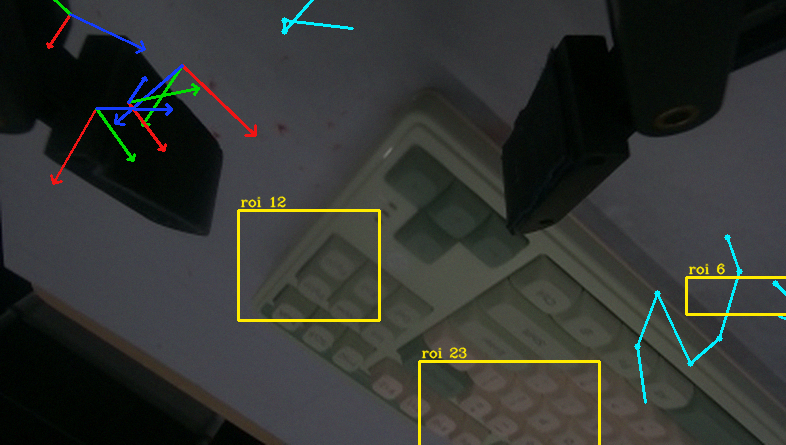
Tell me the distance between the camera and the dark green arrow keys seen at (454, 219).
14.8 centimetres.
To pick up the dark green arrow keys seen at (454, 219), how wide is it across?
1.7 centimetres.
